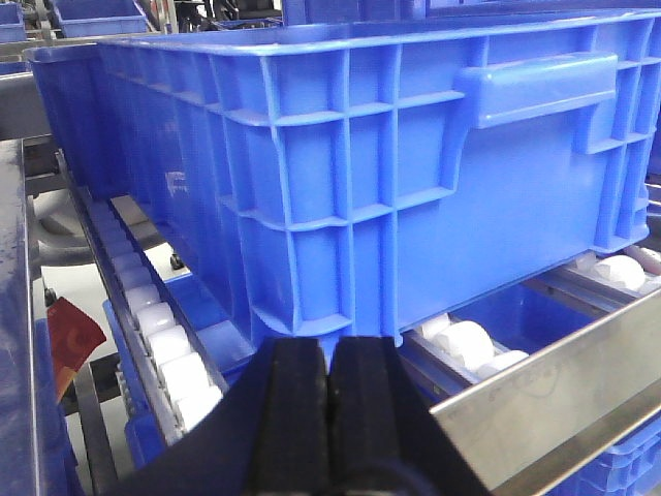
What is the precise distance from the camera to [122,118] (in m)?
0.483

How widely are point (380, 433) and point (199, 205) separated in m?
0.270

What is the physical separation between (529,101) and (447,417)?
6.06 inches

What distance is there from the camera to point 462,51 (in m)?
0.243

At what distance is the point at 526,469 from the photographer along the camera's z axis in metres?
0.273

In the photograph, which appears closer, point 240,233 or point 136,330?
point 240,233

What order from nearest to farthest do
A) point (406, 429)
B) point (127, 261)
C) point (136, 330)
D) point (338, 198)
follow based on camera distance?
1. point (406, 429)
2. point (338, 198)
3. point (136, 330)
4. point (127, 261)

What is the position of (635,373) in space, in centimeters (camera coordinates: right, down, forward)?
(18.1, 8.5, 29.4)

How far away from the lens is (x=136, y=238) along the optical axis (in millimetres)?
514

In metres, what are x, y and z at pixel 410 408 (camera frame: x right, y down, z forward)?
(0.015, 0.029, 0.081)

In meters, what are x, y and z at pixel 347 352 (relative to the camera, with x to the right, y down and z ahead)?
(0.005, 0.025, 0.098)

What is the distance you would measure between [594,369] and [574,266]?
0.395 ft

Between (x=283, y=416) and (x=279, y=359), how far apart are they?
0.061ft

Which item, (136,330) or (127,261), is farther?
(127,261)

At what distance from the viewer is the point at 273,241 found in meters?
0.241

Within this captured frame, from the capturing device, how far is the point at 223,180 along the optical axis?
0.268m

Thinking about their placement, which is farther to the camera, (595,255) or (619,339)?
(595,255)

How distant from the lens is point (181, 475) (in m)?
0.067

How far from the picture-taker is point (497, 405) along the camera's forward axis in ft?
0.786

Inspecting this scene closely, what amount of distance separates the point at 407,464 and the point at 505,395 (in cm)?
19.5

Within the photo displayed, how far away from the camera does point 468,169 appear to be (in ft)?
0.904

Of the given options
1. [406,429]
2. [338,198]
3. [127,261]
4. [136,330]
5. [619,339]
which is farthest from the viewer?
[127,261]

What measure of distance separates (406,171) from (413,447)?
194 mm
